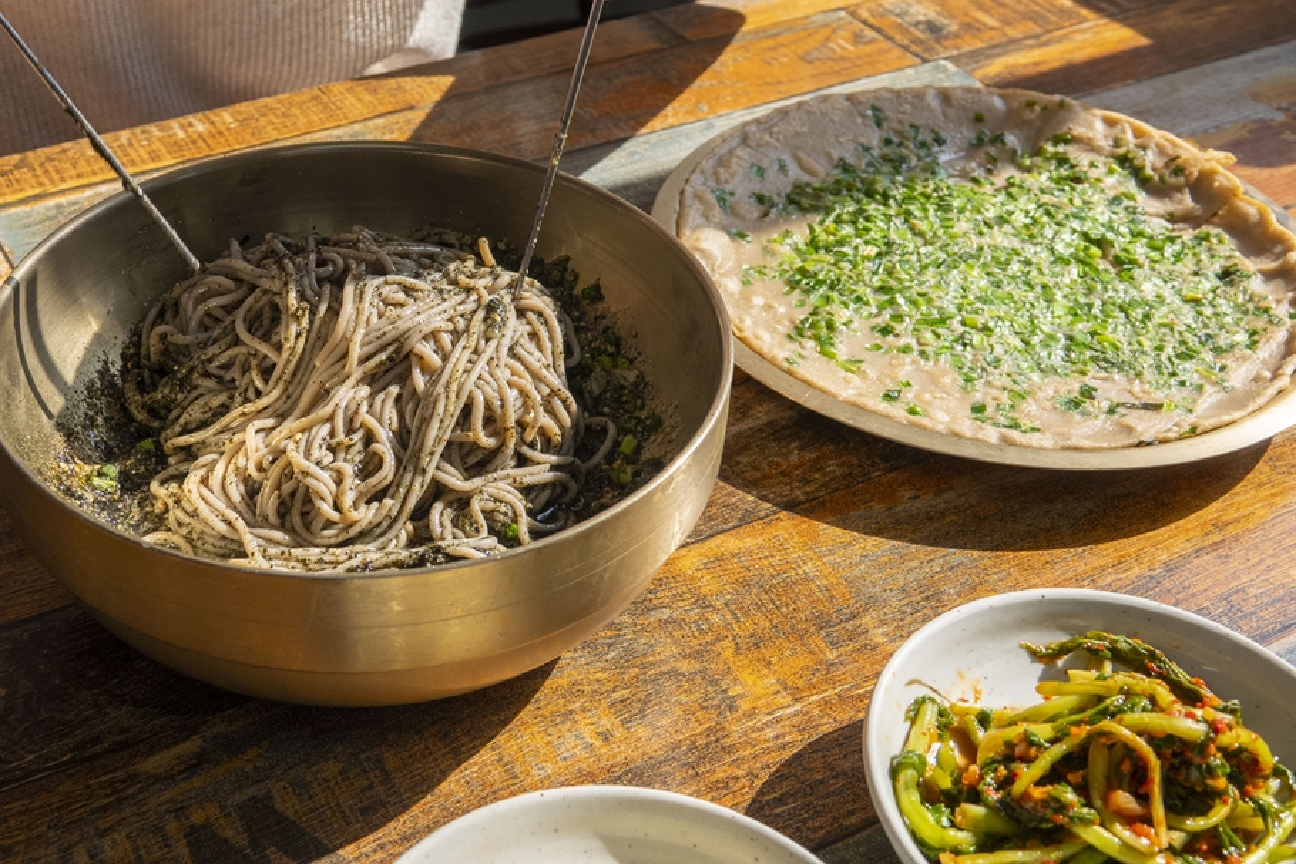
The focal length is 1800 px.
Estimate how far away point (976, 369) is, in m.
0.621
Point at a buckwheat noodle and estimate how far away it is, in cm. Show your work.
Position in the image: (358, 404)
Edges: (127, 399), (613, 424)
Size in the image = √((613 - 127)² + (424 - 399)²) = 487 px
Physical size ≈ 14.5 cm
Depth = focal length · physical size / size in the image = 1800 · 14.5 / 487 = 53.6 cm
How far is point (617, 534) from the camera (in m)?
0.451
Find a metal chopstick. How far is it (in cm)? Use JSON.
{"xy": [37, 66], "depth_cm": 52.7}
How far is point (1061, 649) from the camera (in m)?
0.483
